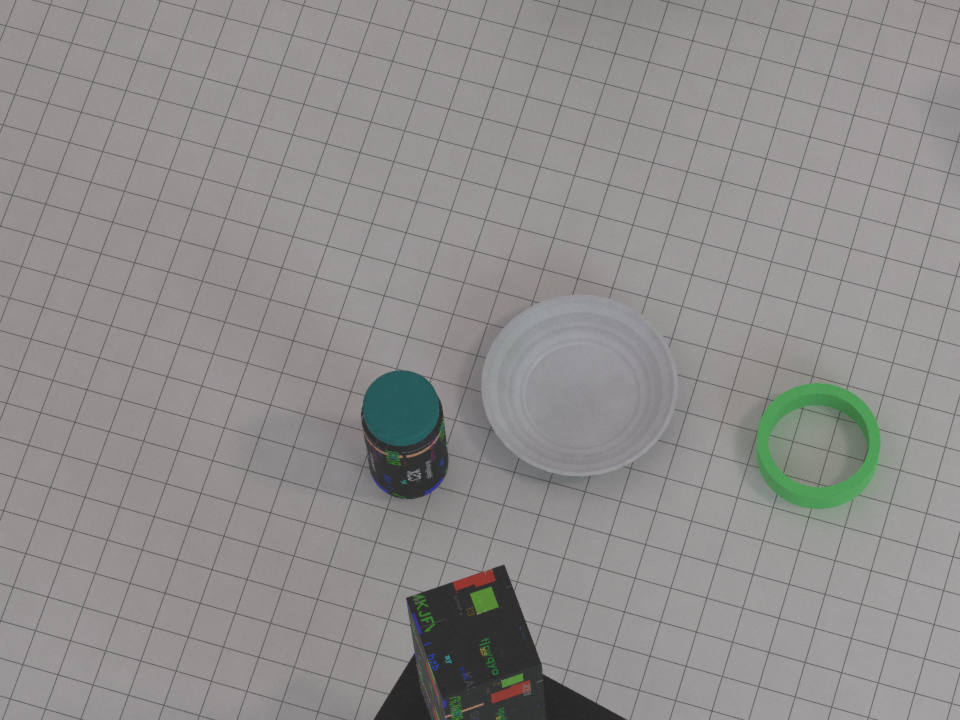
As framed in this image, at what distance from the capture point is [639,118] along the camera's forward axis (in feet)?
10.28

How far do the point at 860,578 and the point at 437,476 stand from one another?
1.064 feet

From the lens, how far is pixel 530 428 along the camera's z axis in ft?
9.93

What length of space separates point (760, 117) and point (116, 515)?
1.942 ft

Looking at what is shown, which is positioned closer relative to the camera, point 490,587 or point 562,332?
point 490,587

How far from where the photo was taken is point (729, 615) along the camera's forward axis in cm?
297.0

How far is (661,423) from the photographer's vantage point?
3007mm

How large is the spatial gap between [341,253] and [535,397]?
195 mm

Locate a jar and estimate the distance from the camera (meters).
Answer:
(404,434), 2.905 meters

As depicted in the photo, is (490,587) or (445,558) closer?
(490,587)

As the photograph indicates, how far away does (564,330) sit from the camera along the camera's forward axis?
10.019ft

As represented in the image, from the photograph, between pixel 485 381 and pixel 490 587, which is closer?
pixel 490 587

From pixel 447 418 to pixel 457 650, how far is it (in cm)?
44.6

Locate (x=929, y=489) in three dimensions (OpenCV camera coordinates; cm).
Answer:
(33.8, 9.7, 300.3)

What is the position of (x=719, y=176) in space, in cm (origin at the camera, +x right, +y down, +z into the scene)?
(18.6, -14.3, 311.0)

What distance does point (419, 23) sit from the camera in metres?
3.17

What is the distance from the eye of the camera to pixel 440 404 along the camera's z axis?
2934 millimetres

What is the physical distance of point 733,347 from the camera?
305.4 centimetres
